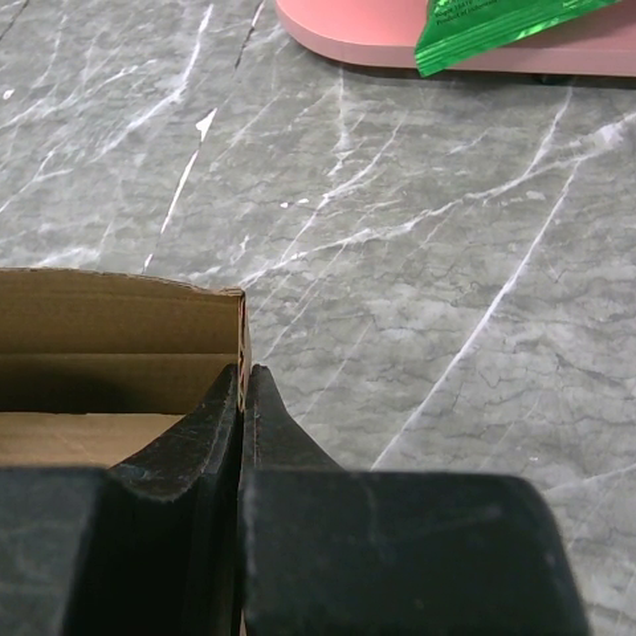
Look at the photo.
Q1. Is the box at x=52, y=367 leftwards compared to the claw? (yes/no)
A1. yes

Q2. How far forward is the green packet, measured from the fingertips along where the gripper points, in inches?
A2. 7.9 in

Q3. Along the line the hand is pointing, how far ahead of the fingertips does the box lie, in inches?
A3. 0.6 in

Q4. In order to align with the green packet, should the arm translate left or right?
A4. right

